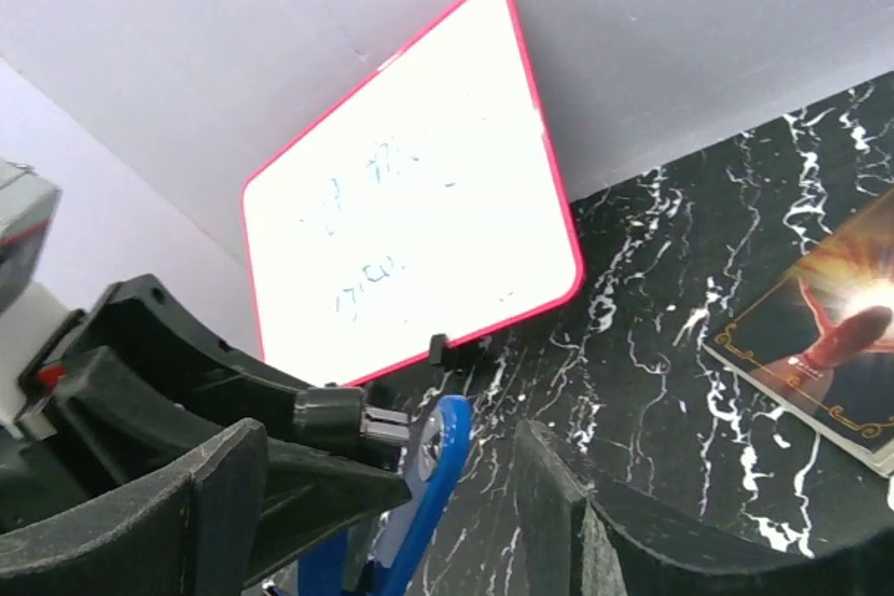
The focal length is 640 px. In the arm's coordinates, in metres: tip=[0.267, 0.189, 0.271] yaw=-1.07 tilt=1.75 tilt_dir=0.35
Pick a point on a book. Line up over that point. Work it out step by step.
Book: at (890, 334)
Where the gripper would land: below the image
Gap right in the image ≈ 0.143 m
Gap up in the image ≈ 0.171 m
Image right, in the arm's axes = (cos(yaw), sin(yaw)) = (cos(-1.07), sin(-1.07)) = (0.480, -0.877)
Image up, in the arm's axes = (-sin(yaw), cos(yaw)) = (0.877, 0.480)
Move = gap right · image right + gap up · image up = 0.143 · (0.480, -0.877) + 0.171 · (0.877, 0.480) = (0.219, -0.043) m
Goal = tip + move = (0.267, 0.189) + (0.219, -0.043) = (0.486, 0.146) m
Length of the move = √(0.219² + (-0.043)²) = 0.223 m
Lined up before the move (within 0.02 m)? 0.223 ≥ 0.02, so no
